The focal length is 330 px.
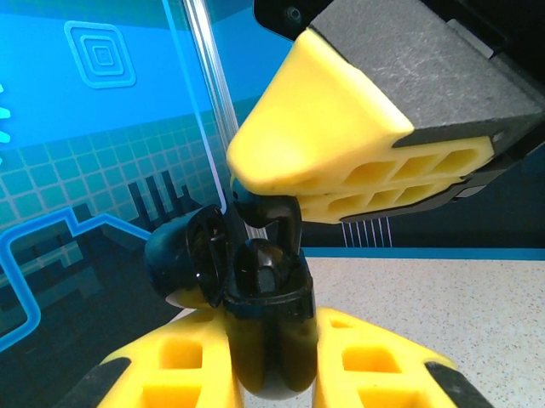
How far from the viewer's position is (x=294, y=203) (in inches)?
3.14

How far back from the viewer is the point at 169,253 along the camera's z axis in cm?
7.0

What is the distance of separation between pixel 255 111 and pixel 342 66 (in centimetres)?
2.2

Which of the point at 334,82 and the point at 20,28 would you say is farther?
the point at 20,28

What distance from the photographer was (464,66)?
7.3cm

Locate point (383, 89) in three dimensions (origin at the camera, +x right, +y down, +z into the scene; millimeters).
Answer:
(23, -23, 68)

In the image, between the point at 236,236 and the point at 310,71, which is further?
the point at 236,236

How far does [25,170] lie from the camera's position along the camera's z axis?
0.495 meters

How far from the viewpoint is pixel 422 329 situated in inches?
19.41

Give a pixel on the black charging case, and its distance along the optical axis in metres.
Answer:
(266, 310), 0.063 metres

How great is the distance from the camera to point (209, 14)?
0.794 metres

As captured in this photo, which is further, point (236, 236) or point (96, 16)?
point (236, 236)

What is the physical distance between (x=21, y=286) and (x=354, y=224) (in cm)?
65.8

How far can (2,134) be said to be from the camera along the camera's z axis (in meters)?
0.474

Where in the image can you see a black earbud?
(266, 214)

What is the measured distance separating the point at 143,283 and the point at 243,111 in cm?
47.4

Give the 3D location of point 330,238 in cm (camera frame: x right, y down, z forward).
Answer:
(15.0, 9.0, 85.5)

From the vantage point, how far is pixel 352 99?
6.8 centimetres

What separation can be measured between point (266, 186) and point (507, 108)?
0.053m
